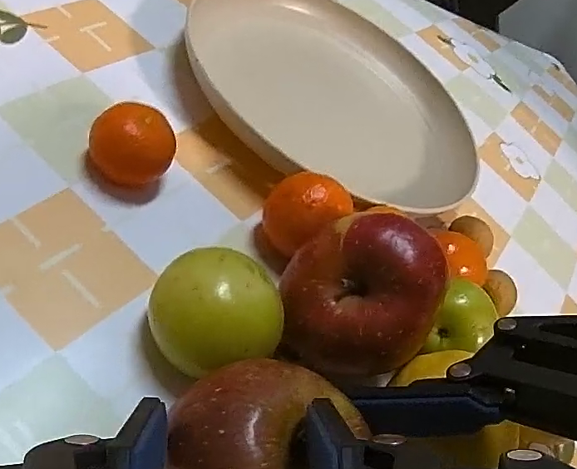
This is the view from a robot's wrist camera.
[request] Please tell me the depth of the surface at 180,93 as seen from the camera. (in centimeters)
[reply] 31.8cm.
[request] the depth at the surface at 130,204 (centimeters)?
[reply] 25.7cm.
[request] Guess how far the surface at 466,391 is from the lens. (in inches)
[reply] 7.3in.
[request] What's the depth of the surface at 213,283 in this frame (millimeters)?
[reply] 202mm.
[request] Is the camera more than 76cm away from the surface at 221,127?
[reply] No.
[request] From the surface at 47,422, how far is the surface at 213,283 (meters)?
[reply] 0.072m.
